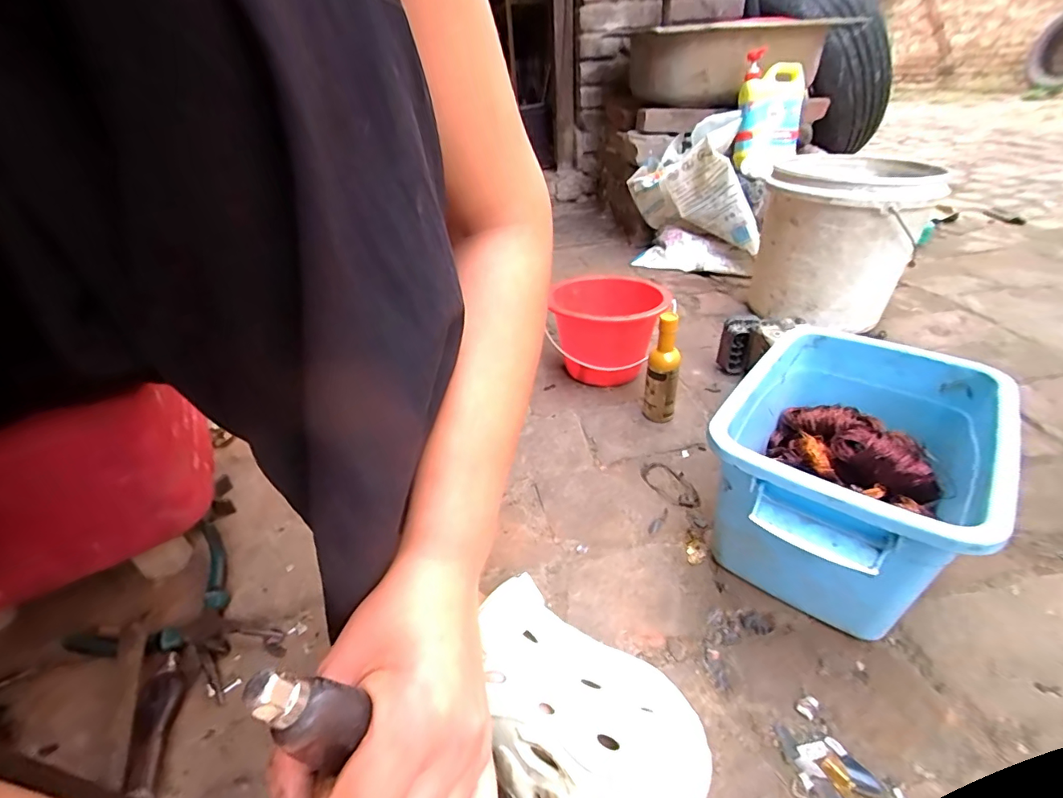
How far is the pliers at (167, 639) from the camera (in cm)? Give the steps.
Opposite edges: (67, 650), (215, 524)
Actual size parallel to the image plane ≈ 17.9 cm
Size in pixels = √((215 - 67)² + (650 - 524)²) = 194 px
Focal length ≈ 480 px
Depth = focal length · actual size / size in pixels = 480 · 17.9 / 194 = 44.3 cm
